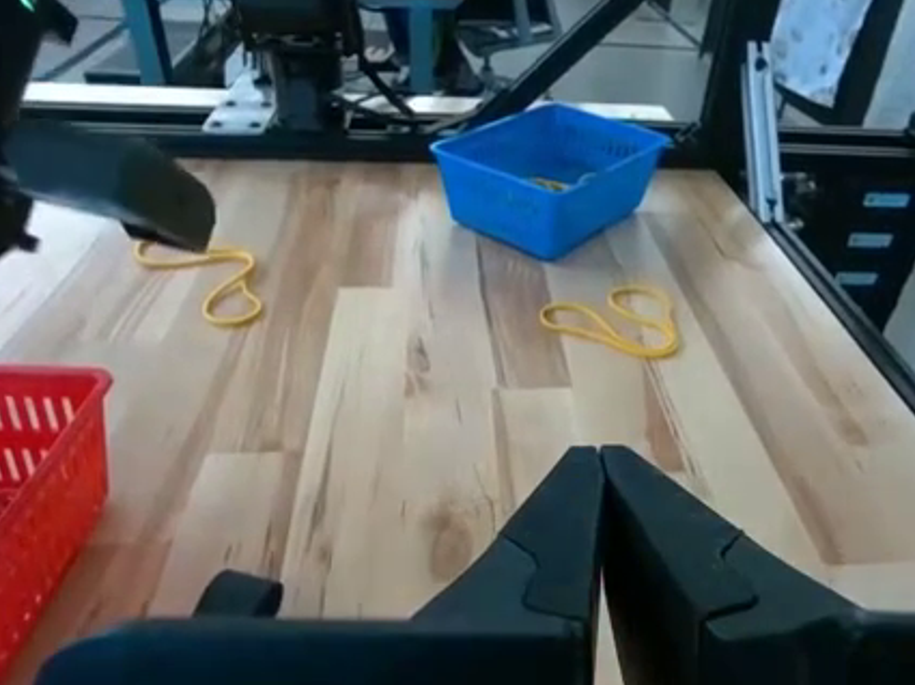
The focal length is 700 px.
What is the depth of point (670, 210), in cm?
56.1
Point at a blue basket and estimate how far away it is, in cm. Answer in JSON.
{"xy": [558, 145], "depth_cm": 57.9}
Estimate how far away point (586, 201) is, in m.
0.471
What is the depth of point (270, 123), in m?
0.583
